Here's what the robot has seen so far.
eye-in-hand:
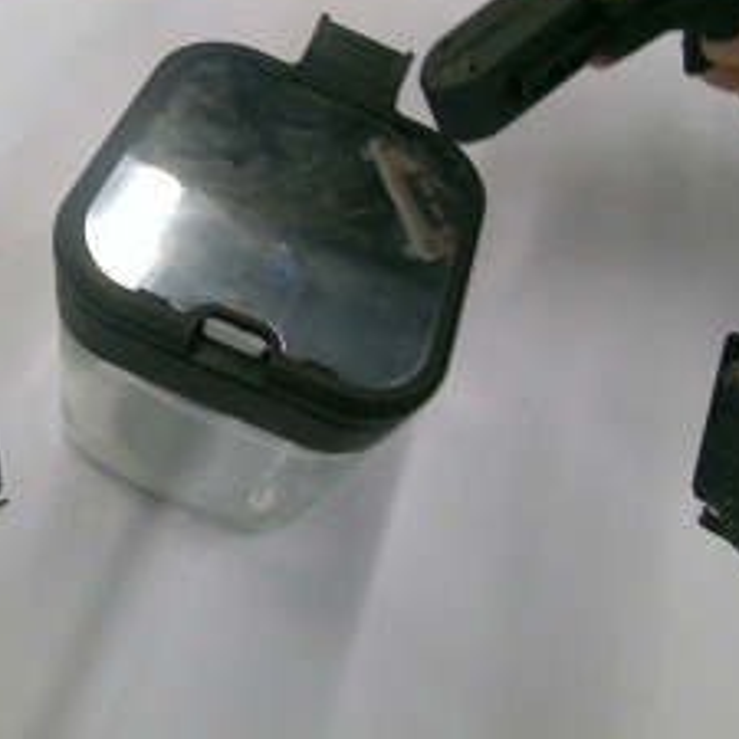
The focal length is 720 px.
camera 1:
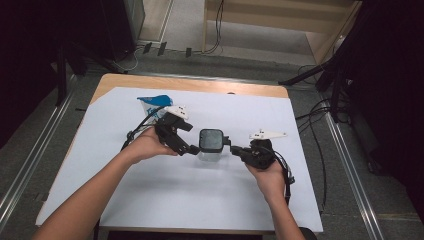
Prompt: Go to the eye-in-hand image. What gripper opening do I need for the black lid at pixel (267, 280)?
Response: 7.5cm wide.

